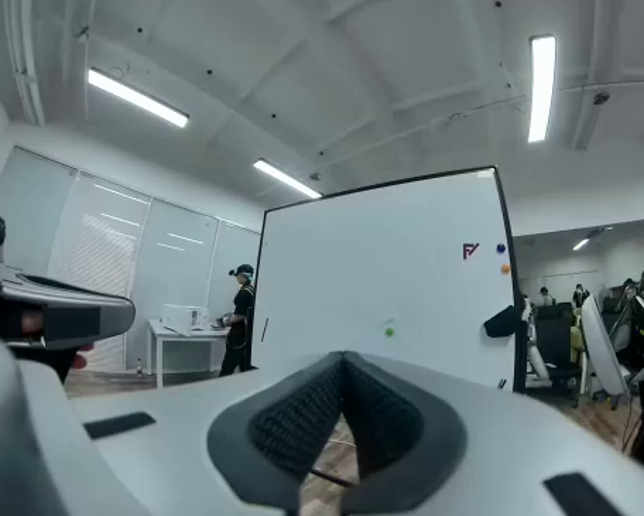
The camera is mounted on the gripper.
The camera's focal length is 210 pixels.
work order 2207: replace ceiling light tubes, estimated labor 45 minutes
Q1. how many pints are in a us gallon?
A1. there are 8 pints in a us gallon.

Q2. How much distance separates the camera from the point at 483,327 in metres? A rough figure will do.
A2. Around 0.6m

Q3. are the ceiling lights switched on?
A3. yes, the ceiling lights are on.

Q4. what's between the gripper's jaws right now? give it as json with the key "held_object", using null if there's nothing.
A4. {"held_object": null}

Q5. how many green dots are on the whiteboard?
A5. just one

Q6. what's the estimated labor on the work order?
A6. the estimated labor is 45 minutes.

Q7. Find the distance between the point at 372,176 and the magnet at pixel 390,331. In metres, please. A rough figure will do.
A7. Around 4.3m

